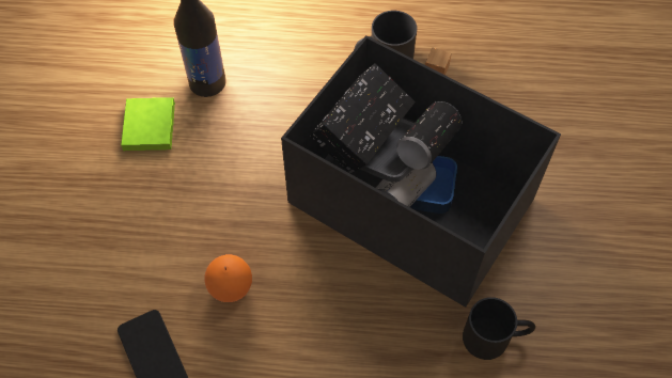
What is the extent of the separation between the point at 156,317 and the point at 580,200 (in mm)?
804

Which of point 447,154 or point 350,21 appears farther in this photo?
point 350,21

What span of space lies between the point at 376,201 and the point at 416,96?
0.894 ft

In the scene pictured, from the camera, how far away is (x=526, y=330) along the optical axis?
141.4cm

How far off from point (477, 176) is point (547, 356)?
36.3cm

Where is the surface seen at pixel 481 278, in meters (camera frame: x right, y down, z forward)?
(0.249, 0.153, 1.446)

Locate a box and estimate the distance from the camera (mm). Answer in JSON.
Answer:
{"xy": [147, 124], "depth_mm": 1641}

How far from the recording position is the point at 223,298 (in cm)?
143.3

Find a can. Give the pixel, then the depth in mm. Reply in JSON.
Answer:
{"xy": [428, 136], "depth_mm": 1396}

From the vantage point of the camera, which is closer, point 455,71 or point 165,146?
point 165,146

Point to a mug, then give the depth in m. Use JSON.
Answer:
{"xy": [491, 327], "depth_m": 1.450}

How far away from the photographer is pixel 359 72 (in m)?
1.546

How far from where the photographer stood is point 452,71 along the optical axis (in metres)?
1.730

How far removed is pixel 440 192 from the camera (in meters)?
1.581

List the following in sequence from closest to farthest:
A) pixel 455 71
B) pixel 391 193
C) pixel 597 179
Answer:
pixel 391 193 < pixel 597 179 < pixel 455 71

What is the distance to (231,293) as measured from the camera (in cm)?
142.5

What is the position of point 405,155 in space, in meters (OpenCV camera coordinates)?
(0.117, -0.057, 1.417)

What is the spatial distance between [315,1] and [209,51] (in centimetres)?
33.8

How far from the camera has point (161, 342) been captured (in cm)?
143.3

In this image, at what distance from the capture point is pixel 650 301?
147.8 cm
